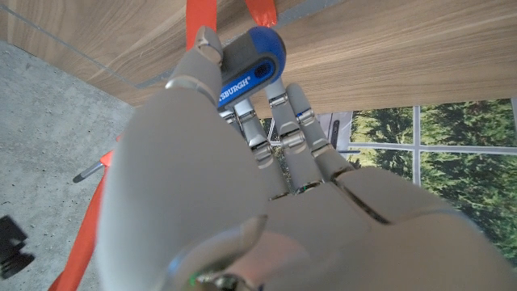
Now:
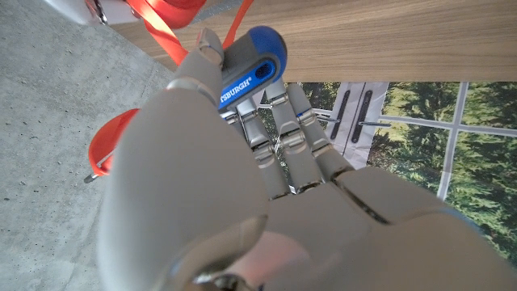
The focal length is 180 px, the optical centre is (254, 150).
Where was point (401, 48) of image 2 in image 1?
[353, 83]
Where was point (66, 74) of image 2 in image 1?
[45, 134]
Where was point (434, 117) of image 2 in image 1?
[396, 140]
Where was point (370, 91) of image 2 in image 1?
[337, 121]
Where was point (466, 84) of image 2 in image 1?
[418, 108]
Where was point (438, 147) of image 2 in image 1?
[405, 169]
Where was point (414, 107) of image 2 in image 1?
[377, 133]
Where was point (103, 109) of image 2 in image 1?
[84, 163]
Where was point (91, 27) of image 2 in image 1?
[73, 88]
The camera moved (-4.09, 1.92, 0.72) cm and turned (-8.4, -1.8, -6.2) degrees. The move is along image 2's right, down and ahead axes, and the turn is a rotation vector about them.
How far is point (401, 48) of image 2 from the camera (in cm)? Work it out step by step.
In image 1: (353, 83)
Lens distortion: small, but non-square pixels can throw off triangulation
Estimated depth ≈ 31.6 cm
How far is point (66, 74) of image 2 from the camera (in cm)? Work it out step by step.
In image 1: (45, 134)
Lens distortion: small, but non-square pixels can throw off triangulation
Estimated depth ≈ 57.8 cm
